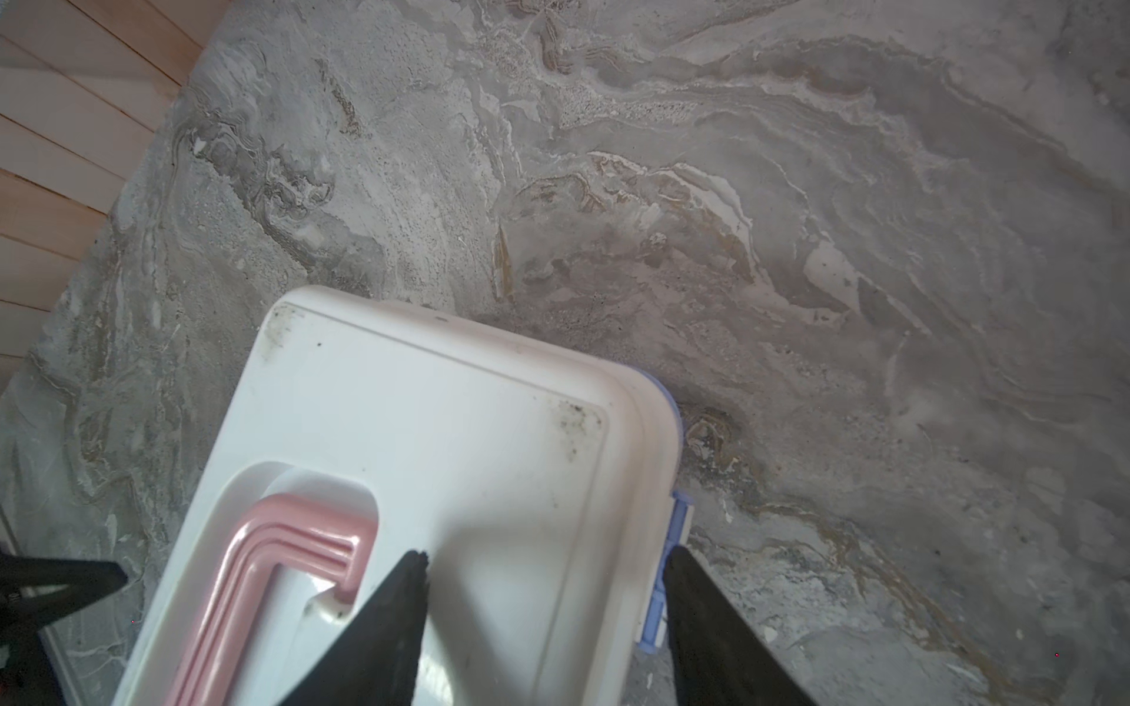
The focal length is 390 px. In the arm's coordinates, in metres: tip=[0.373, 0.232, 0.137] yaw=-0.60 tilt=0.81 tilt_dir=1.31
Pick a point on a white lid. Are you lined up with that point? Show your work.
White lid: pixel (500, 445)
Where the gripper would land if lowered straight down: (532, 571)
Offset right in the image ≈ -0.006 m
Offset up in the image ≈ 0.027 m
Image right, in the arm's axes = (cos(yaw), sin(yaw)) = (cos(-0.60), sin(-0.60)) = (0.825, -0.565)
Image up, in the arm's axes = (-sin(yaw), cos(yaw)) = (0.565, 0.825)
Move = offset right × image right + offset up × image up = -0.006 × (0.825, -0.565) + 0.027 × (0.565, 0.825) = (0.010, 0.026) m
New position = tip + move = (0.373, 0.232) + (0.010, 0.026) = (0.383, 0.258) m
Length of the move = √(0.010² + 0.026²) = 0.028 m
Lined up (within 0.02 m)? 0.028 ≥ 0.02, so no
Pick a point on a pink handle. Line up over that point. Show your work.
Pink handle: pixel (296, 533)
Where the gripper would land if lowered straight down: (532, 571)
Offset right in the image ≈ -0.075 m
Offset up in the image ≈ 0.004 m
Image right, in the arm's axes = (cos(yaw), sin(yaw)) = (cos(-0.60), sin(-0.60)) = (0.825, -0.565)
Image up, in the arm's axes = (-sin(yaw), cos(yaw)) = (0.565, 0.825)
Move = offset right × image right + offset up × image up = -0.075 × (0.825, -0.565) + 0.004 × (0.565, 0.825) = (-0.060, 0.046) m
New position = tip + move = (0.373, 0.232) + (-0.060, 0.046) = (0.313, 0.278) m
Length of the move = √((-0.060)² + 0.046²) = 0.076 m
Already lined up (within 0.02 m)? 0.076 ≥ 0.02, so no
